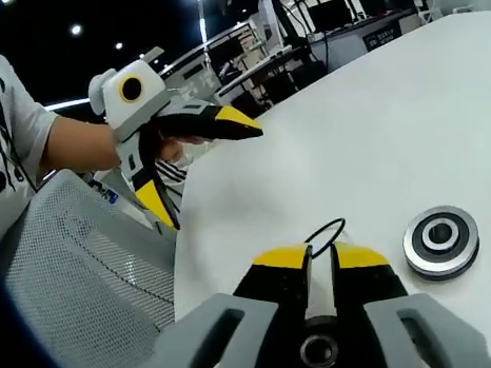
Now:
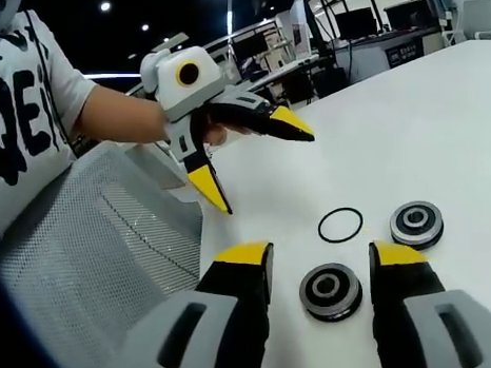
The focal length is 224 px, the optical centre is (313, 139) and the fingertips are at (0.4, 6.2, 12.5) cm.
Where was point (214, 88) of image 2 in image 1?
[160, 100]
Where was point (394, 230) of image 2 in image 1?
[410, 257]
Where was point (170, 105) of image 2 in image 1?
[117, 125]
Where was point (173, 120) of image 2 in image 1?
[123, 140]
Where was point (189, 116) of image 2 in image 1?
[137, 133]
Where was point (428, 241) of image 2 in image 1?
[460, 269]
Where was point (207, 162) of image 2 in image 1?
[153, 178]
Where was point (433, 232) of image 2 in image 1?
[467, 255]
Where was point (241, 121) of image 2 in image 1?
[190, 130]
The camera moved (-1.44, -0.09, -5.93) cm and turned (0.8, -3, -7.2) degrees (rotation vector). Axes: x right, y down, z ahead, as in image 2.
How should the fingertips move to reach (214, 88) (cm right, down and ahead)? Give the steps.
Same point in image 1: (160, 100)
Lens distortion: too large to triangulate
Estimated depth ≈ 22.8 cm
Right of the camera ≈ -11.1 cm
Down from the camera ≈ -5.8 cm
From the fingertips = (right, down, depth) - fingertips = (-11.1, -5.8, 22.8) - (0.4, 6.2, 12.5) = (-11.5, -12.0, 10.3) cm
Between the fingers? no
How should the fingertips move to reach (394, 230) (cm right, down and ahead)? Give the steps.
Same point in image 1: (410, 257)
Lens distortion: too large to triangulate
Estimated depth ≈ 15.2 cm
Right of the camera ≈ 6.1 cm
Down from the camera ≈ 6.8 cm
From the fingertips = (right, down, depth) - fingertips = (6.1, 6.8, 15.2) - (0.4, 6.2, 12.5) = (5.7, 0.6, 2.7) cm
Between the fingers? no
